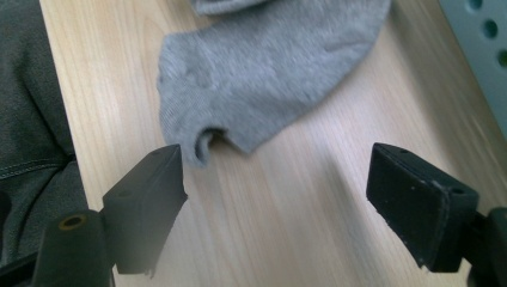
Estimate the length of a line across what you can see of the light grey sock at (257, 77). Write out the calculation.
Physical size ~ 12.5 cm
Edge pixels: (160, 110), (376, 37)
Size in the image = sqrt((376 - 160)**2 + (110 - 37)**2) = 228 px
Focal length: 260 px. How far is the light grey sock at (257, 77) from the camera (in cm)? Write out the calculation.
Depth = focal length * physical size / size in the image = 260 * 12.5 / 228 = 14.3 cm
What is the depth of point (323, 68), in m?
0.15
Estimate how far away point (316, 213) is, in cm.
14.1
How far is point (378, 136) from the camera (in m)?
0.14
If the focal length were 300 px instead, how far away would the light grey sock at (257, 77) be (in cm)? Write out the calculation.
Depth = focal length * physical size / size in the image = 300 * 12.5 / 228 = 16.4 cm
